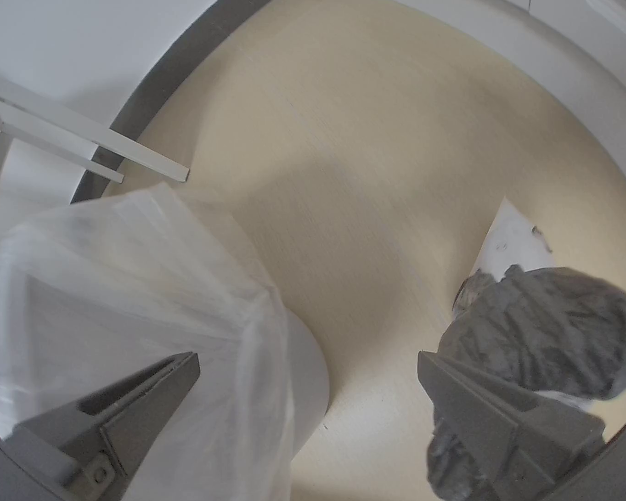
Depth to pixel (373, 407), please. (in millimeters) 212 mm
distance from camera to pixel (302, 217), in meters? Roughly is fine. 0.28 m
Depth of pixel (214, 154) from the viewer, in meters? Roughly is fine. 0.38 m
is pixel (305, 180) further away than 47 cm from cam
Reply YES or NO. NO
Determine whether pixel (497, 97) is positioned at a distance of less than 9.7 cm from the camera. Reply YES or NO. NO
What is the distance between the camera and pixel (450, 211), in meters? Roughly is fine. 0.21 m
